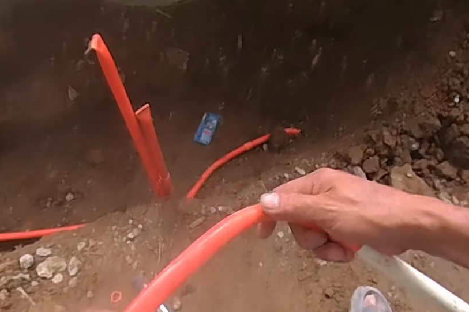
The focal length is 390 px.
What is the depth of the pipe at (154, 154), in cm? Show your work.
Edge pixels: (142, 106), (166, 195)
Actual size ~ 19.4 cm
Apparent size = sqrt((166 - 142)**2 + (195 - 106)**2) = 92 px
Depth = focal length * actual size / apparent size = 390 * 19.4 / 92 = 82.2 cm
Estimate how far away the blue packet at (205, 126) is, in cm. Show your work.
Edge pixels: (214, 113), (200, 143)
Actual size ~ 11.1 cm
Apparent size = sqrt((214 - 200)**2 + (143 - 113)**2) = 33 px
Depth = focal length * actual size / apparent size = 390 * 11.1 / 33 = 131.2 cm
